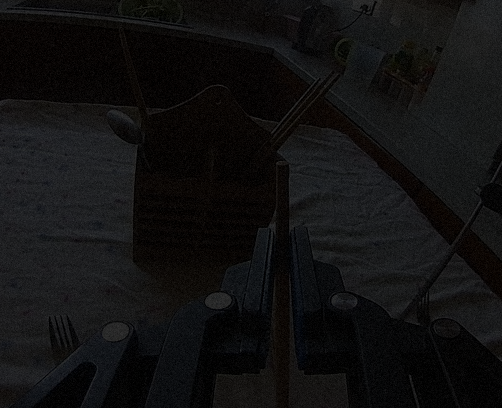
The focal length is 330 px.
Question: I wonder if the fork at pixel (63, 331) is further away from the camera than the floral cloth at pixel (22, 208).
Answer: no

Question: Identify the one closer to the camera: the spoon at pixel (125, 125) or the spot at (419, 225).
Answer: the spoon at pixel (125, 125)

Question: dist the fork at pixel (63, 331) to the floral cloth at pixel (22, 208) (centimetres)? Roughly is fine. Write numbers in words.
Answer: eighteen centimetres

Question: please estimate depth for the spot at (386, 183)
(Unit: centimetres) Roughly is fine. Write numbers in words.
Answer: sixty-five centimetres

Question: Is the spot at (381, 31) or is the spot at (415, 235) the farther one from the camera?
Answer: the spot at (381, 31)

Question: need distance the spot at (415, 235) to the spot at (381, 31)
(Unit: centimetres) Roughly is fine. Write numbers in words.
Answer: one hundred thirty-one centimetres

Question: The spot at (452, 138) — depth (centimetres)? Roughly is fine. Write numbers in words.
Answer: eighty-nine centimetres

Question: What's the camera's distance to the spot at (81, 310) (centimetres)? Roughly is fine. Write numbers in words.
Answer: twenty-eight centimetres

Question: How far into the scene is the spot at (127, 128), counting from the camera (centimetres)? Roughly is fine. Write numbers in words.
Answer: twenty-five centimetres

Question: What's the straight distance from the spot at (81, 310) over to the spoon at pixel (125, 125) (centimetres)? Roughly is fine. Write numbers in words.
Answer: eighteen centimetres

